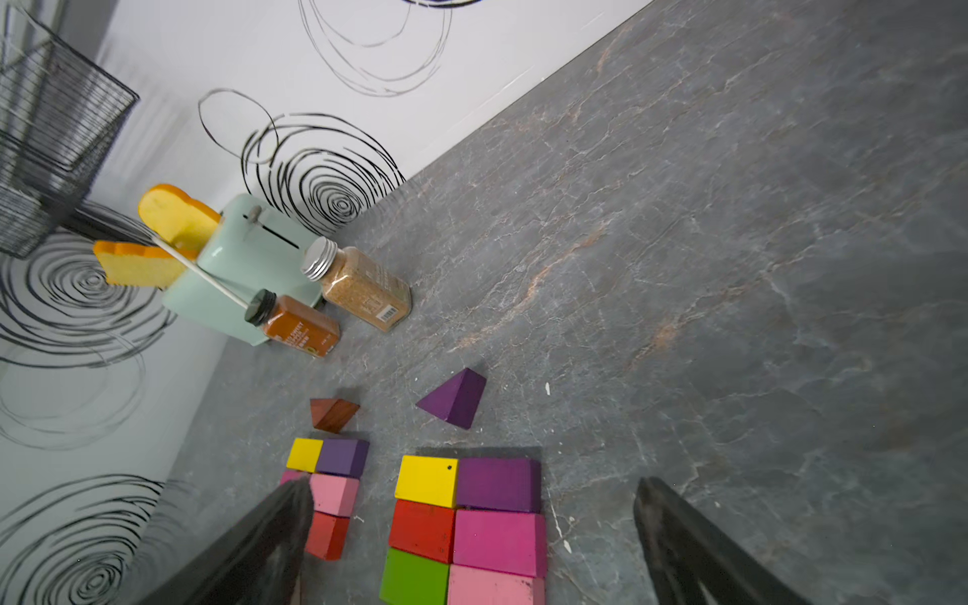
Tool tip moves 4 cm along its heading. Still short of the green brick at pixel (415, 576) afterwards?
yes
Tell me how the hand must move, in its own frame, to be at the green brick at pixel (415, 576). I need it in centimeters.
4.2 cm left; 17.3 cm down; 6.6 cm forward
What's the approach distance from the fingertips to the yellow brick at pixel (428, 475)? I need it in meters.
0.116 m
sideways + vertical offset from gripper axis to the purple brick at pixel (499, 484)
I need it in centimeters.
1.5 cm right; 11.4 cm down
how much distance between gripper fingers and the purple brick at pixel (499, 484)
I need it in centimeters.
14.6 cm
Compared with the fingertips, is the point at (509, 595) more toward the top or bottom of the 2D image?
bottom
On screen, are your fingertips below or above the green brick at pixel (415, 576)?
above
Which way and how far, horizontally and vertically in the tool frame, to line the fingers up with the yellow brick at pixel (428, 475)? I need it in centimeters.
3.7 cm left; 14.2 cm down
